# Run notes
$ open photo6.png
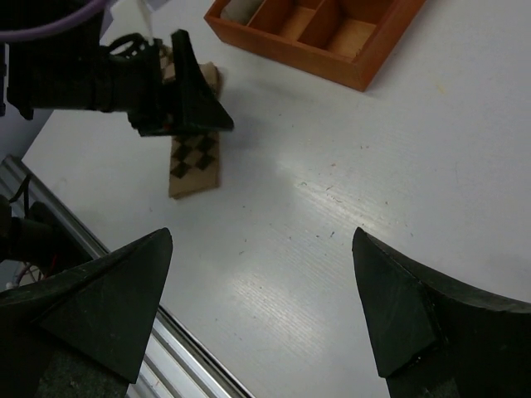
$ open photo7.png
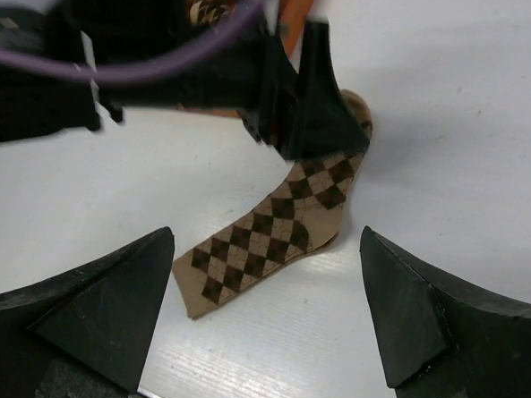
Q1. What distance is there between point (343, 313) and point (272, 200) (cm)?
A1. 14.5

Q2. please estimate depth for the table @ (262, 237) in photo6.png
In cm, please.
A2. 37.5

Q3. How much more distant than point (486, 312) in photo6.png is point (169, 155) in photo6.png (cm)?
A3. 42.3

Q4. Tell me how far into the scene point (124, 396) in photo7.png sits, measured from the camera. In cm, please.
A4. 10.6

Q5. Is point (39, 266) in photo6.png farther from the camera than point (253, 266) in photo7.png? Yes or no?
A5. yes

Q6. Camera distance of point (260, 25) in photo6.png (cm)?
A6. 43.7

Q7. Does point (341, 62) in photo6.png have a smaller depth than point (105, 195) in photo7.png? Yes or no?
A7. yes

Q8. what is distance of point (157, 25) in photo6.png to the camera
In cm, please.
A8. 60.4

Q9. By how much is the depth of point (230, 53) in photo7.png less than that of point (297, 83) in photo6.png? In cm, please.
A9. 17.8

